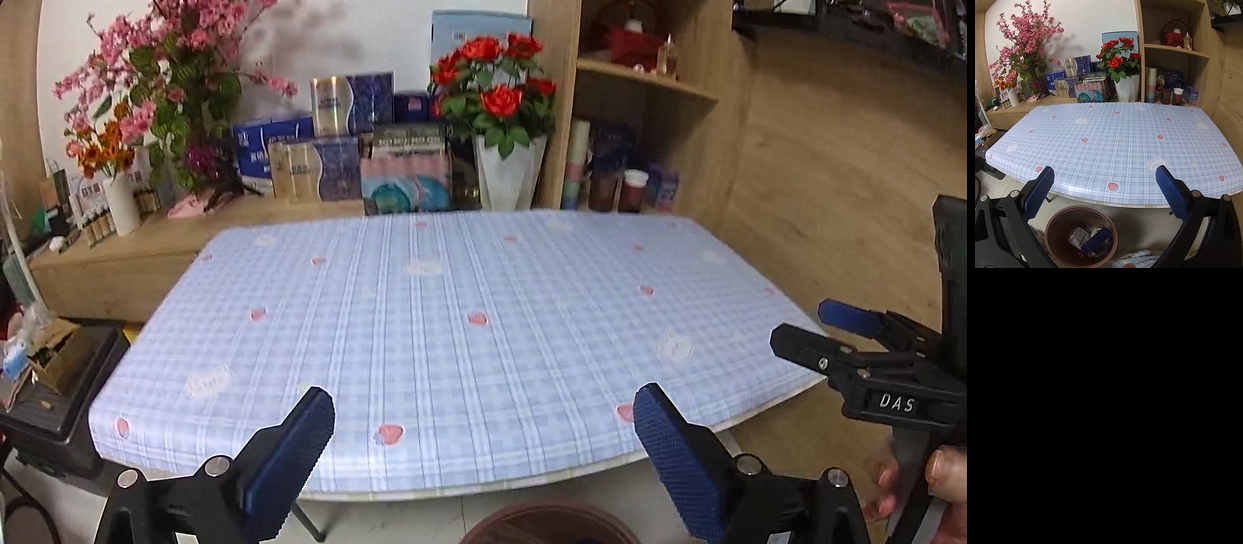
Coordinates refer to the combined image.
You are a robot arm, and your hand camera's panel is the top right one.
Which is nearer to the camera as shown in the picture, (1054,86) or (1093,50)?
(1093,50)

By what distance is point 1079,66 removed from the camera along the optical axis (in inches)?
34.08

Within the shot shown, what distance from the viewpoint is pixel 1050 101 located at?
3.303ft

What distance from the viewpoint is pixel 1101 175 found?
1.166 ft

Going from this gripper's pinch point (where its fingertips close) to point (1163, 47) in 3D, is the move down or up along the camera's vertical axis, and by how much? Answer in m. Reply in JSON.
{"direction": "up", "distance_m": 0.495}

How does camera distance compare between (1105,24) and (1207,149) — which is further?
(1105,24)

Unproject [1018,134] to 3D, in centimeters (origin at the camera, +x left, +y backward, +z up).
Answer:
(49.7, -56.9, -0.3)

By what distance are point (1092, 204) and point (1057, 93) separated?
0.96 meters

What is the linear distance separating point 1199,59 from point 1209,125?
0.46 meters

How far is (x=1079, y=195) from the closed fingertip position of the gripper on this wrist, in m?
0.24

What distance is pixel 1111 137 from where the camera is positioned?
0.49 metres

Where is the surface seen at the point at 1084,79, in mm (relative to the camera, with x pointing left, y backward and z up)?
(187, -883, 416)

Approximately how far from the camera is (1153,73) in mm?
658

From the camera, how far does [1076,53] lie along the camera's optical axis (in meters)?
0.95

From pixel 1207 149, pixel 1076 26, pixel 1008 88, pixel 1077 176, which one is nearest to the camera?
pixel 1077 176

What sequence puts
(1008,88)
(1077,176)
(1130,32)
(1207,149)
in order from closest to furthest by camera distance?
1. (1077,176)
2. (1207,149)
3. (1130,32)
4. (1008,88)

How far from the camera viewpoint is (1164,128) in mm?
517

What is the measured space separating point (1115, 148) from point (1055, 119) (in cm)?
40.8

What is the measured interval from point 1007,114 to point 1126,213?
4.648 ft

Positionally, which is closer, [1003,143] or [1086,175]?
[1086,175]

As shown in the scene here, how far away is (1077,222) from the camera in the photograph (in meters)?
0.49

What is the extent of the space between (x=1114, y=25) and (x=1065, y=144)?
38.61 inches

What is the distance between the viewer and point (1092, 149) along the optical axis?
17.69 inches

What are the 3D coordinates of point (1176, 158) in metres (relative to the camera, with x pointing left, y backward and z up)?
(-0.225, -0.377, -0.083)

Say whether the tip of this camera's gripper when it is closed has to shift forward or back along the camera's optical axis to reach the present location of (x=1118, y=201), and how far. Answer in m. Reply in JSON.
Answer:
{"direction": "forward", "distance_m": 0.168}

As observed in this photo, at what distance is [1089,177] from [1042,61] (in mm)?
1143

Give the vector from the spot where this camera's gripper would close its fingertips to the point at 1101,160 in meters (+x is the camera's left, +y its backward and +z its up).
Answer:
(0.021, -0.275, -0.050)
